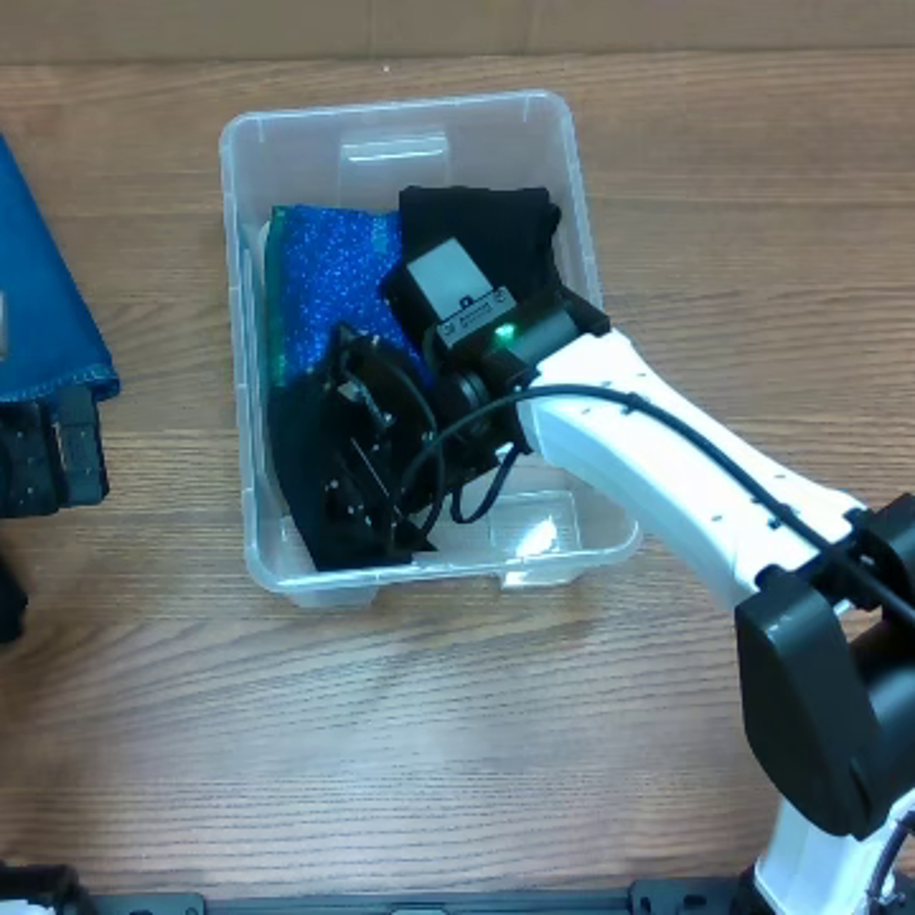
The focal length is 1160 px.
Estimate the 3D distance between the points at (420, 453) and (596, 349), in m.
0.177
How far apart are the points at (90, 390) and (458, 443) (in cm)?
22.8
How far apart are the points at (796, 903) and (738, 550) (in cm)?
28.1
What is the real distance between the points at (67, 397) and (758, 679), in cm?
39.1
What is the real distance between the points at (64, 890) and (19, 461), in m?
0.264
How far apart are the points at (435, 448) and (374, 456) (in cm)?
4.2
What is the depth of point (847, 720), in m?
0.462
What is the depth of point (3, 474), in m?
0.622
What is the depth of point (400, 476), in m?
0.750
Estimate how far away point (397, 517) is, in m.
0.741
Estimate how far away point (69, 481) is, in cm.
65.7
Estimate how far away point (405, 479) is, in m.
0.751
